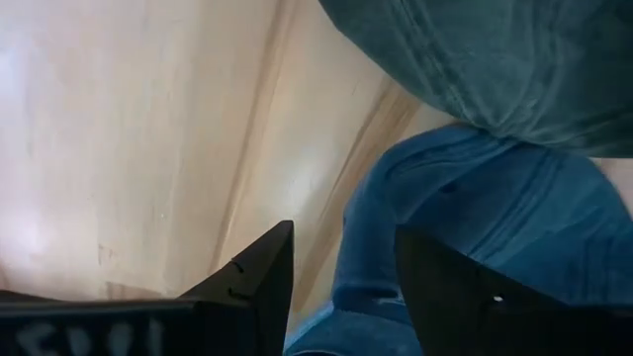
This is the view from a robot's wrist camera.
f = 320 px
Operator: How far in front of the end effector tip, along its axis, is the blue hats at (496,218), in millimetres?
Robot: Around 62 mm forward.
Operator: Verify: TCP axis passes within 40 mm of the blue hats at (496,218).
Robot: nope
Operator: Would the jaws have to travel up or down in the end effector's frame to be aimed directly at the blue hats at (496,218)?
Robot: Move down.
